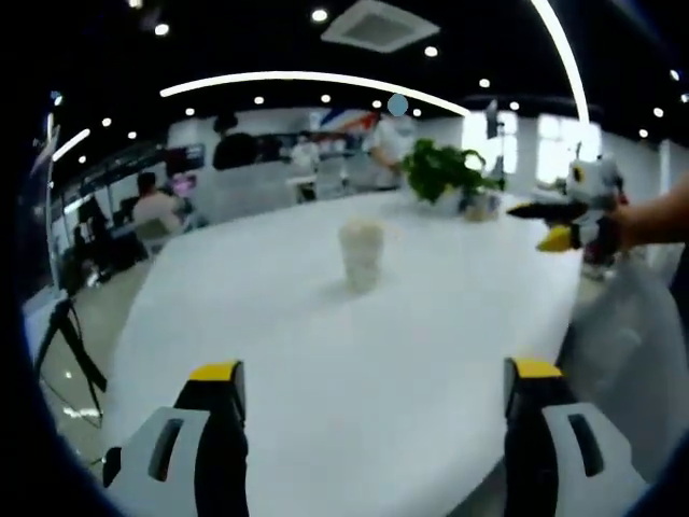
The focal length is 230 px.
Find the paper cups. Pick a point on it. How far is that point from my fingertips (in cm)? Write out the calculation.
Where the fingertips would meet: pixel (363, 353), depth ≈ 12.4 cm
Paper cups: pixel (360, 255), depth ≈ 35.1 cm
Forward = object depth - fingertip depth = 35.1 - 12.4 = 22.7 cm
Right of the fingertips ≈ -1.0 cm
Down from the fingertips ≈ -6.5 cm
Distance = √(forward² + right² + down²) = √(22.7² + (-1.0)² + (-6.5)²) = 23.6 cm
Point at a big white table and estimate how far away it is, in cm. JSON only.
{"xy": [323, 355], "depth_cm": 25.9}
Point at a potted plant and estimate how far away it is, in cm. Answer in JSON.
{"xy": [447, 173], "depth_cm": 75.2}
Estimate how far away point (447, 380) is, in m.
0.22
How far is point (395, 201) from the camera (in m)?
1.13
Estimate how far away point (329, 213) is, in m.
0.92
